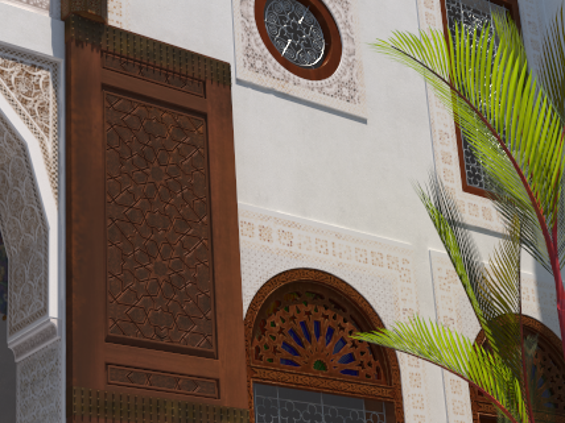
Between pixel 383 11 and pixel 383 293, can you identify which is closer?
pixel 383 293

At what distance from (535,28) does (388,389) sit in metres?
1.94

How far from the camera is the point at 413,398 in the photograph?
3.81m

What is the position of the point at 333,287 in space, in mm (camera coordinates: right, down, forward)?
(162, 250, 3783)

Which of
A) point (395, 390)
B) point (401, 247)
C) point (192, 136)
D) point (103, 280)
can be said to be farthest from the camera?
point (401, 247)

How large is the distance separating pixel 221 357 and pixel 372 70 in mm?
1434

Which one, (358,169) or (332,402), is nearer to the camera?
(358,169)

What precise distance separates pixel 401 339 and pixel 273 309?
0.56 m

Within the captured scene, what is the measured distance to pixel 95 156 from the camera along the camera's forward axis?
129 inches

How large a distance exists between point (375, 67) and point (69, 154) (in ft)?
4.76

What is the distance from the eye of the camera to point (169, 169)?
343 cm

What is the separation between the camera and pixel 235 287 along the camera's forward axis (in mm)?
3422

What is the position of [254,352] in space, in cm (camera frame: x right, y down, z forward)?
(-9, 43, 349)

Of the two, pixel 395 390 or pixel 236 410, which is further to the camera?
pixel 395 390

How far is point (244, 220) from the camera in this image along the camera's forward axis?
3.63 metres

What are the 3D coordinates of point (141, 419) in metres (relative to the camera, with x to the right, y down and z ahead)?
(-0.37, 0.56, 3.05)

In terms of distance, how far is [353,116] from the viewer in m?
4.13

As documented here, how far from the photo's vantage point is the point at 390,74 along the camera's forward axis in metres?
4.33

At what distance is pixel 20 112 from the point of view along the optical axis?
10.6 feet

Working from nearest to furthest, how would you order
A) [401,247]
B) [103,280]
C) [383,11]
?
1. [103,280]
2. [401,247]
3. [383,11]

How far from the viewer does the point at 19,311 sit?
3.21m

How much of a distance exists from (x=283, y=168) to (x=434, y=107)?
2.77ft

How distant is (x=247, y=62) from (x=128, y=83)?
0.56 metres
